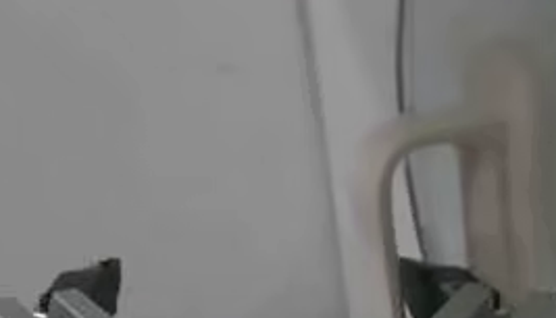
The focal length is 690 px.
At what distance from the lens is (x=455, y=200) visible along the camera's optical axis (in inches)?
12.22

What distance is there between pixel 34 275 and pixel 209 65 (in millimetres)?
216

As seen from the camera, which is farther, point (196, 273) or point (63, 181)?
point (196, 273)

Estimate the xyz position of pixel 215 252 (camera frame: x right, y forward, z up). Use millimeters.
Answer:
(-52, 562, -75)

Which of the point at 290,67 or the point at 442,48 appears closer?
the point at 442,48

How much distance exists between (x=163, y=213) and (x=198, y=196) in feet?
0.102

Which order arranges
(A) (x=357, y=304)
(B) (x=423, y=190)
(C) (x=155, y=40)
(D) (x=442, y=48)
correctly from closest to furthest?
(D) (x=442, y=48)
(B) (x=423, y=190)
(C) (x=155, y=40)
(A) (x=357, y=304)

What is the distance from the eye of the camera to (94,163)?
0.524 meters

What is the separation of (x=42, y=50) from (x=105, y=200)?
12.5 centimetres

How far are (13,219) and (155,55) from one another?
0.169 meters

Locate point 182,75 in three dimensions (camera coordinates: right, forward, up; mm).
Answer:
(-74, 521, 64)

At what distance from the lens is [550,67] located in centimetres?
22.0

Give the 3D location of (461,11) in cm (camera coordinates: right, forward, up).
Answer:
(7.0, 26.7, 5.7)

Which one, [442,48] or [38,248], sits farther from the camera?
[38,248]

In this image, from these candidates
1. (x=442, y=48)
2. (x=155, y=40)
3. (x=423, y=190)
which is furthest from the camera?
(x=155, y=40)

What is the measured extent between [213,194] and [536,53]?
0.356m

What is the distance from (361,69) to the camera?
0.417m

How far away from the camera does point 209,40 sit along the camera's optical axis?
20.42 inches

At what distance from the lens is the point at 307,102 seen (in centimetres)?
54.6

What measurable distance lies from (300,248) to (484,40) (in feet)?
1.130

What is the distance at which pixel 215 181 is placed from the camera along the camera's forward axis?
0.547 m

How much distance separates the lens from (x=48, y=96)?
19.86 inches

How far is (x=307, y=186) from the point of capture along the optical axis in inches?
22.17
